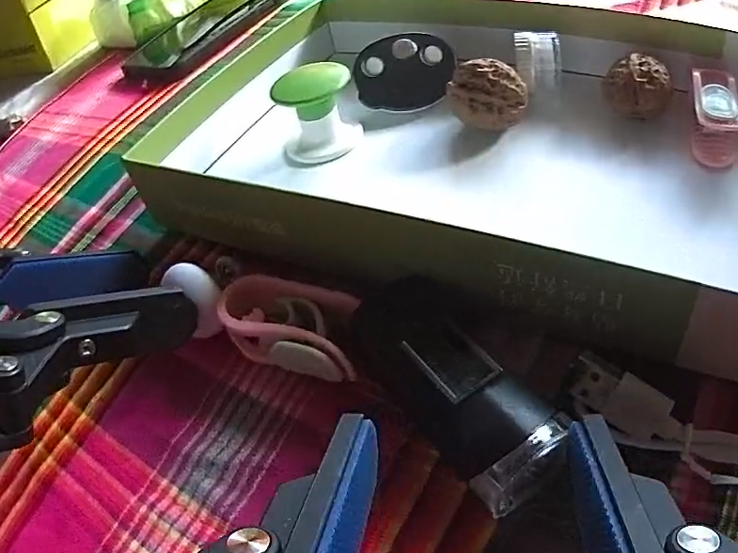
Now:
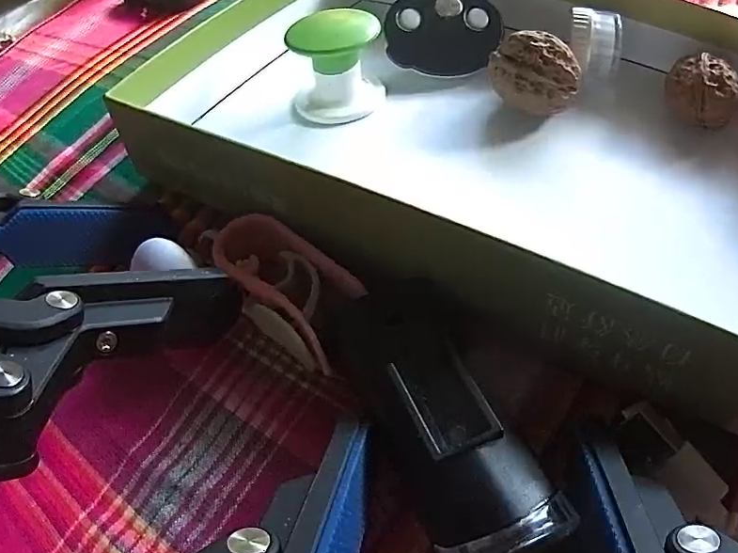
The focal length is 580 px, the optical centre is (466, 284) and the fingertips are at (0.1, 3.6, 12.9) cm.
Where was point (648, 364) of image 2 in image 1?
[594, 312]
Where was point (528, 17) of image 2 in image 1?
[476, 47]
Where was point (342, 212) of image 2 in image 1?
[334, 227]
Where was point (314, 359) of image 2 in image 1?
[335, 363]
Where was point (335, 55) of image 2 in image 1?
[314, 102]
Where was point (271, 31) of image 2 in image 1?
[258, 89]
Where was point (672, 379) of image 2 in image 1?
[617, 323]
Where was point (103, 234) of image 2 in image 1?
[112, 274]
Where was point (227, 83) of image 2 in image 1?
[226, 138]
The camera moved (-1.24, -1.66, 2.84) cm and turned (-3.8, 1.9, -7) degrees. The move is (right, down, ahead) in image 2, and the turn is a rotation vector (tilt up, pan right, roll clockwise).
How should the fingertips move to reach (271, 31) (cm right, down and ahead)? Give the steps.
Match in image 1: (258, 89)
Lens distortion: too large to triangulate
Depth by eye ≈ 21.3 cm
Right of the camera ≈ -8.0 cm
Down from the camera ≈ -10.4 cm
From the fingertips = (right, down, depth) - fingertips = (-8.0, -10.4, 21.3) - (0.1, 3.6, 12.9) = (-8.1, -14.0, 8.4) cm
Between the fingers? no
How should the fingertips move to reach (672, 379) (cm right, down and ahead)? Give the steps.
Match in image 1: (617, 323)
Lens distortion: too large to triangulate
Depth by eye ≈ 12.3 cm
Right of the camera ≈ 4.6 cm
Down from the camera ≈ 2.1 cm
From the fingertips = (right, down, depth) - fingertips = (4.6, 2.1, 12.3) - (0.1, 3.6, 12.9) = (4.5, -1.5, -0.6) cm
Between the fingers? maybe
